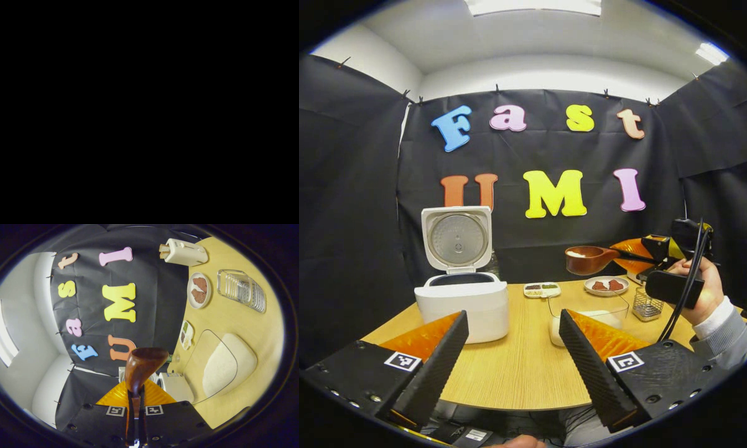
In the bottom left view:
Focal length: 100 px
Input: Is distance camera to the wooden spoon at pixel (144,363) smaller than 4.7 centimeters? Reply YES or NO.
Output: NO
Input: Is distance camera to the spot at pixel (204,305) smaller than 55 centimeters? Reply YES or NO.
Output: YES
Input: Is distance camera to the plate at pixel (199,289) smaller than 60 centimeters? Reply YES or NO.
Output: YES
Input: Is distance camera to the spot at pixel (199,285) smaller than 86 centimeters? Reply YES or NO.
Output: YES
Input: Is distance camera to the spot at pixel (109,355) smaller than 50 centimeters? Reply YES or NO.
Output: NO
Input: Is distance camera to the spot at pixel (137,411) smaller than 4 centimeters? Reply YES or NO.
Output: NO
